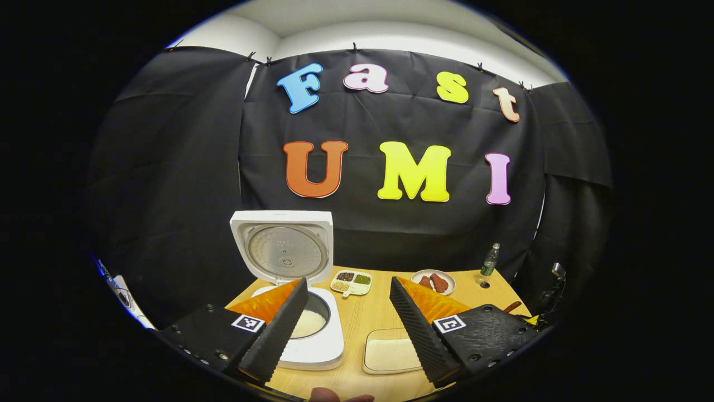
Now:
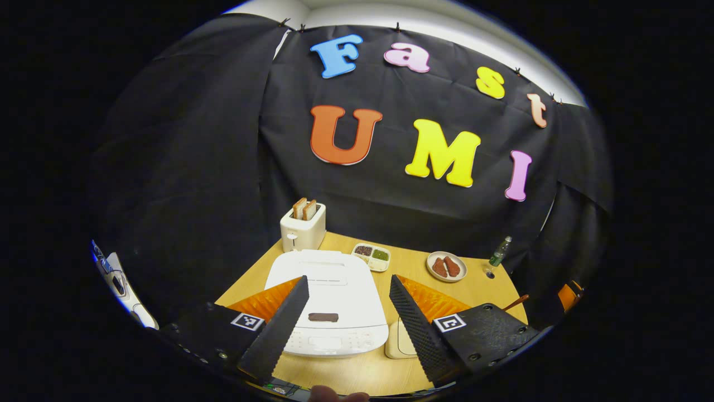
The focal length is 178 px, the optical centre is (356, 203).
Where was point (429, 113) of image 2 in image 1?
[393, 133]
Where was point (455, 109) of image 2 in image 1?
[419, 124]
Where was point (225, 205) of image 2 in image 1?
[216, 240]
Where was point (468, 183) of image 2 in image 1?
[445, 197]
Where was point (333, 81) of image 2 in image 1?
[300, 116]
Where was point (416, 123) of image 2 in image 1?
[382, 146]
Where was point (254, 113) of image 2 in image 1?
[233, 154]
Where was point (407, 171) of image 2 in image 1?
[380, 195]
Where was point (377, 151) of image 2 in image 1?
[348, 180]
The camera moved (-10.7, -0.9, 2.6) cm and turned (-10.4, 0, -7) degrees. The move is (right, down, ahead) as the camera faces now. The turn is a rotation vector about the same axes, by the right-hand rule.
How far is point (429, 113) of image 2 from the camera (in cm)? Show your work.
In image 1: (393, 133)
Lens distortion: too large to triangulate
Estimated depth ≈ 64.3 cm
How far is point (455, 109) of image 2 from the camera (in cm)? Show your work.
In image 1: (419, 124)
Lens distortion: too large to triangulate
Estimated depth ≈ 60.9 cm
